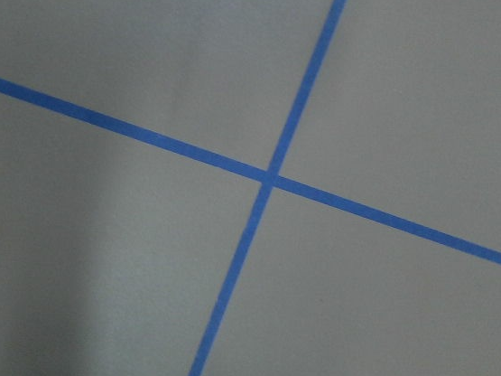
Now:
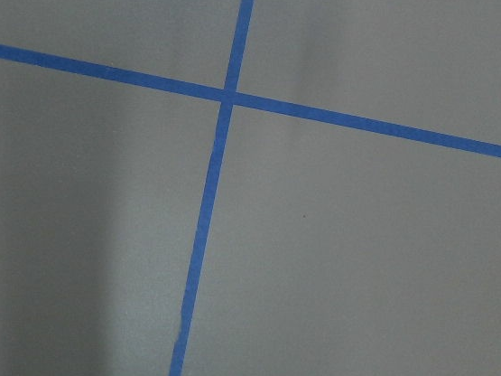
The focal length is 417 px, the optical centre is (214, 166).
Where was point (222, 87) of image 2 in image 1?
[265, 168]
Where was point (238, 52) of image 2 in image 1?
[287, 137]
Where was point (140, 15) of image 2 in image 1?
[199, 88]
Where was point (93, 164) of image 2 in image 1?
[127, 225]
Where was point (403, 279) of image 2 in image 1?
[403, 371]
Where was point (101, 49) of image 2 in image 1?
[155, 115]
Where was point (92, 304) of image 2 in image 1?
[103, 360]
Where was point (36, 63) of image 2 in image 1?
[89, 119]
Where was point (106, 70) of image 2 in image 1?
[157, 136]
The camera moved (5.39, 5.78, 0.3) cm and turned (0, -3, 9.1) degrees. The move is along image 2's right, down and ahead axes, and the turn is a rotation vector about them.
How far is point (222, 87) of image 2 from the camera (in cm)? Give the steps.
In image 1: (265, 168)
Lens distortion: small
Without the rotation = (265, 168) rotated by (0, 3, -9.1) degrees = (287, 158)
Shift in y = 158 - 87 = 71 px
Pixels from centre = 158 - 166 = -8 px
Depth = (focal length * move down - pixels from centre * move ahead) / shift = (417 * 5.78 - (-8) * 0.3) / 71 = (2410.26 - (-2.4)) / 71 = 2412.66 / 71 = 34.0 cm
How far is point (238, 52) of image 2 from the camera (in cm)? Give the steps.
In image 1: (287, 137)
Lens distortion: small
Without the rotation = (287, 137) rotated by (0, 3, -9.1) degrees = (304, 124)
Shift in y = 124 - 52 = 72 px
Pixels from centre = 124 - 166 = -42 px
Depth = (focal length * move down - pixels from centre * move ahead) / shift = (417 * 5.78 - (-42) * 0.3) / 72 = (2410.26 - (-12.6)) / 72 = 2422.86 / 72 = 33.7 cm
